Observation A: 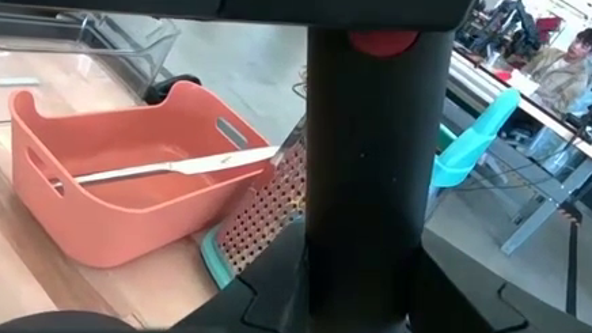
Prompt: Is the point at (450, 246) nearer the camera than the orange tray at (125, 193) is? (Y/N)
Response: Y

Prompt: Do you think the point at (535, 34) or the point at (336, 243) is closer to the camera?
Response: The point at (336, 243)

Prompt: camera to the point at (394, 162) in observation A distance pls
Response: Roughly 7.8 cm

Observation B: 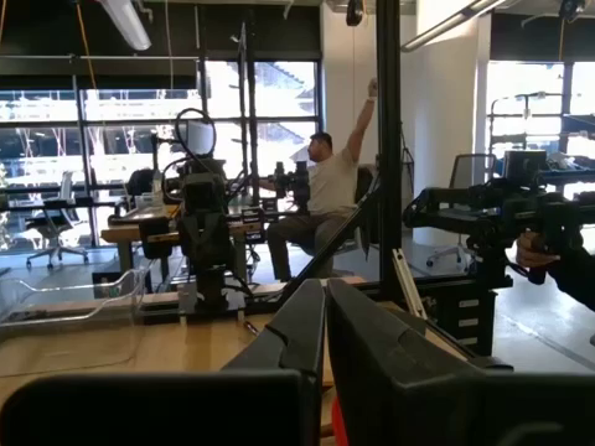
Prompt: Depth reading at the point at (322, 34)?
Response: Roughly 404.8 cm

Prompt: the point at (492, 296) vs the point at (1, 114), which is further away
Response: The point at (1, 114)

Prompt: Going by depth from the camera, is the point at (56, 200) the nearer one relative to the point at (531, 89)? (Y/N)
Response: Y

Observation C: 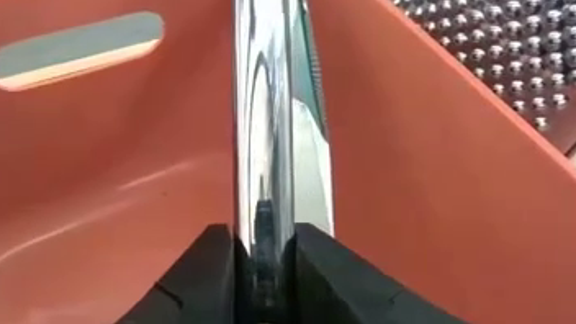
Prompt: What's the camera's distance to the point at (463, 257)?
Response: Roughly 13.9 cm

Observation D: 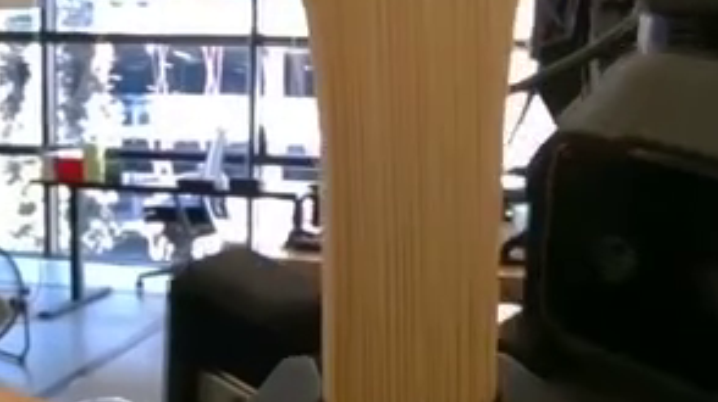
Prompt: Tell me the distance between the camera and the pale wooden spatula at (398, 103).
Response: Roughly 8.3 cm

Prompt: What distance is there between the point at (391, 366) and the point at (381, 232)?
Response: Roughly 1.5 cm

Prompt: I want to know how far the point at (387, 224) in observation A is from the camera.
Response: Roughly 8.3 cm

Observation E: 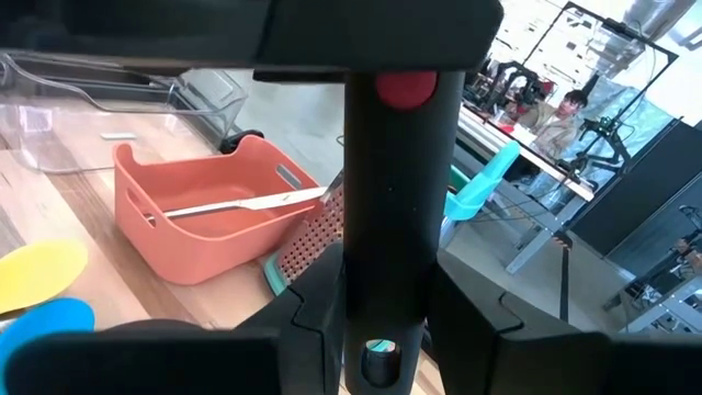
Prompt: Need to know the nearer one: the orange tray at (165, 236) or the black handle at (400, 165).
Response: The black handle

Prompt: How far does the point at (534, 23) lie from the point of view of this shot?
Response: Roughly 348.7 cm

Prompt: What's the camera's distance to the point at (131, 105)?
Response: Roughly 52.0 cm

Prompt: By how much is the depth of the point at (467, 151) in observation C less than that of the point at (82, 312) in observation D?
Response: 407.4 cm

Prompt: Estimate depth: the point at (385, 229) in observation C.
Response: Roughly 15.6 cm

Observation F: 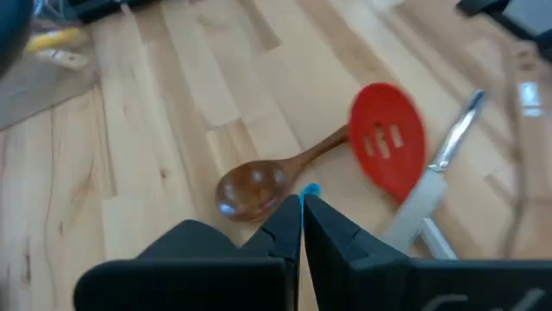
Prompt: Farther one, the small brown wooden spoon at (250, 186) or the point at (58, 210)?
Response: The point at (58, 210)

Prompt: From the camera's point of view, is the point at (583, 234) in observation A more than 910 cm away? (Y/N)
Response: N

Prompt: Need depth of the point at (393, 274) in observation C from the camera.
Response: Roughly 15.9 cm

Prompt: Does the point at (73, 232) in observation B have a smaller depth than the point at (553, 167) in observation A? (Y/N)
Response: N

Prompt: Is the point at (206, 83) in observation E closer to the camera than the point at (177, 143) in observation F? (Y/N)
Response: N

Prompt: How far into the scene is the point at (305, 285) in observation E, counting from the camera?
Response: Roughly 7.6 cm

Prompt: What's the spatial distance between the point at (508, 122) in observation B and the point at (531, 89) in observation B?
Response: Roughly 51.4 cm

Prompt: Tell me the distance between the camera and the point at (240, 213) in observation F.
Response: Roughly 24.4 cm

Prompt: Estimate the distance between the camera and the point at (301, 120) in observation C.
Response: Roughly 11.6 cm

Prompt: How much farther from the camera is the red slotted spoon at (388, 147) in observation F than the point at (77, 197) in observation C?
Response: 10.7 cm

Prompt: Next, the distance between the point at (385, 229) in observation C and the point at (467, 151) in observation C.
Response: Roughly 3.7 cm

